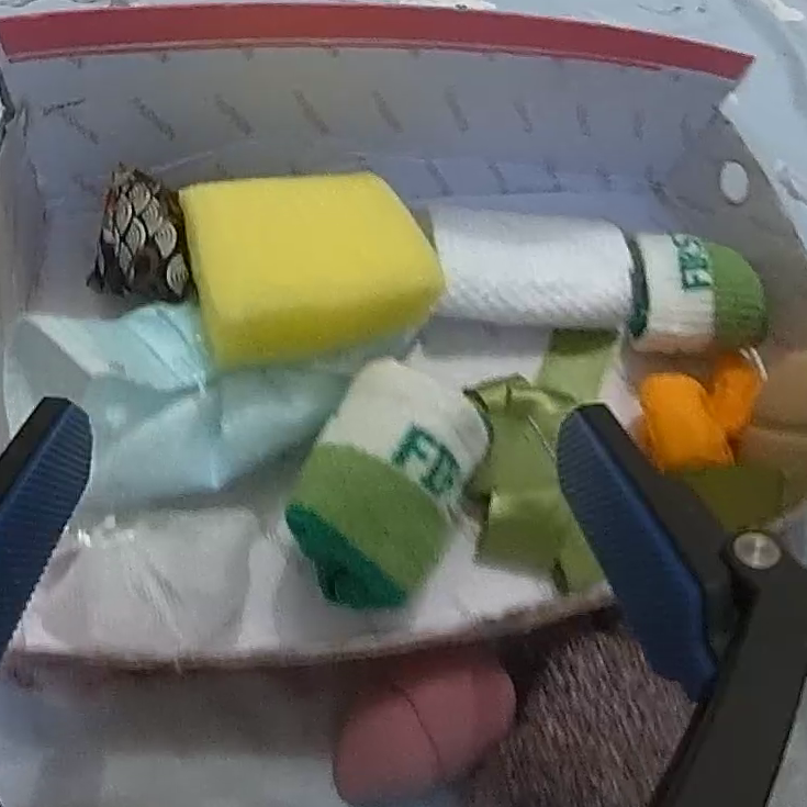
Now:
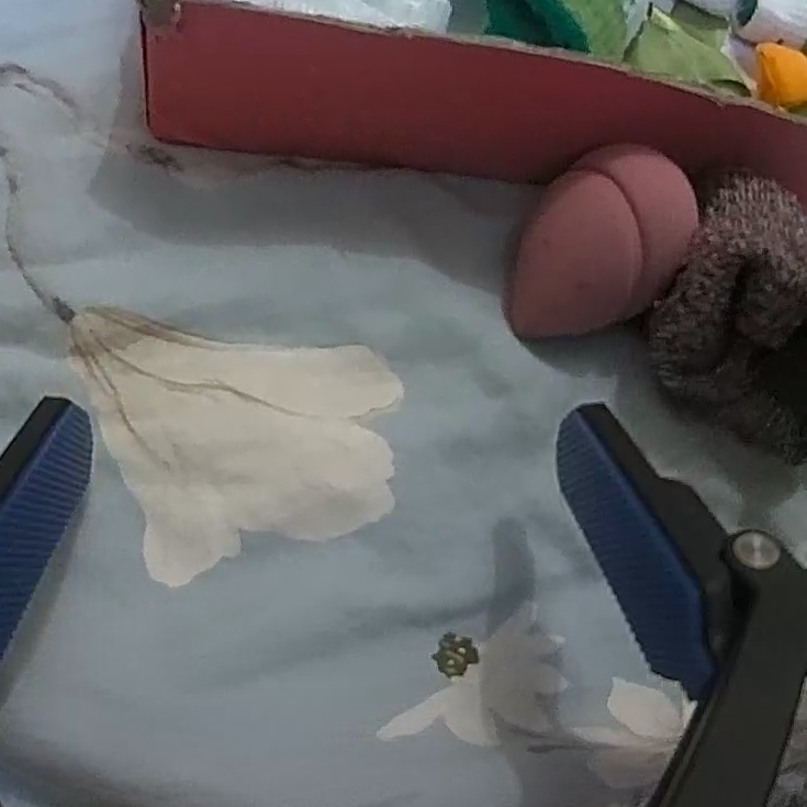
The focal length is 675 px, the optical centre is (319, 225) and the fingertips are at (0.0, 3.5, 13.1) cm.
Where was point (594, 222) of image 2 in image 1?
[398, 747]
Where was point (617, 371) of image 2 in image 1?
out of view
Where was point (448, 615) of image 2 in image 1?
out of view
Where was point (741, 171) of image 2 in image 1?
[572, 641]
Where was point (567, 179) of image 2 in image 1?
[374, 696]
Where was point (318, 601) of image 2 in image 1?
out of view
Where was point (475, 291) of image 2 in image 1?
[305, 769]
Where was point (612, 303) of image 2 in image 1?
[421, 791]
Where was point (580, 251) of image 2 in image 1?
[388, 764]
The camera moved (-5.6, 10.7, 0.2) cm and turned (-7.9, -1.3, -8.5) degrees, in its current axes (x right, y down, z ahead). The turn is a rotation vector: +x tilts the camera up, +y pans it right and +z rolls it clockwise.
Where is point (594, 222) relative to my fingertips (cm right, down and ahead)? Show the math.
Match in image 1: (398, 747)
Lens distortion: too large to triangulate
Estimated depth ≈ 13.7 cm
Right of the camera ≈ 5.9 cm
Down from the camera ≈ -0.1 cm
From the fingertips = (right, down, depth) - fingertips = (5.9, -0.1, 13.7) - (0.0, 3.5, 13.1) = (5.9, -3.6, 0.6) cm
Between the fingers? no
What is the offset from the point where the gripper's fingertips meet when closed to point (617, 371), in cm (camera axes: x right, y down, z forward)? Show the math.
Match in image 1: out of view, so can't triangulate
Estimated depth ≈ 14.8 cm
Right of the camera ≈ 7.1 cm
Down from the camera ≈ 3.5 cm
From the fingertips = (right, down, depth) - fingertips = (7.1, 3.5, 14.8) - (0.0, 3.5, 13.1) = (7.1, 0.0, 1.7) cm
Between the fingers? no
